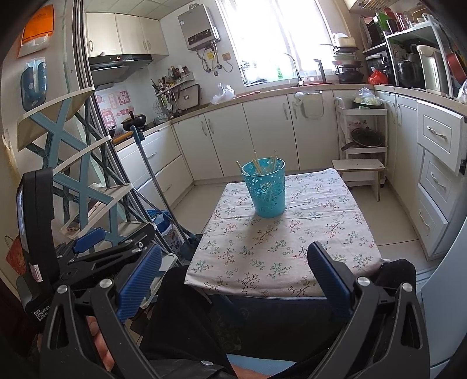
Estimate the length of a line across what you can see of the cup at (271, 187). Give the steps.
Physical span: about 11.0 cm
Endpoints: (248, 191), (285, 186)
Span in the image = sqrt((285 - 248)^2 + (191 - 186)^2) = 37 px
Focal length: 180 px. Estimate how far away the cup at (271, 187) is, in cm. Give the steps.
Depth = focal length * physical span / span in the image = 180 * 11.0 / 37 = 53.5 cm
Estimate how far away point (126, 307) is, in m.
0.062
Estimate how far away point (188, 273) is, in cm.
44.3
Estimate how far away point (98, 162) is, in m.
0.483
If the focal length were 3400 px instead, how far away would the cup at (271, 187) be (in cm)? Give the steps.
Depth = focal length * physical span / span in the image = 3400 * 11.0 / 37 = 1010.8 cm
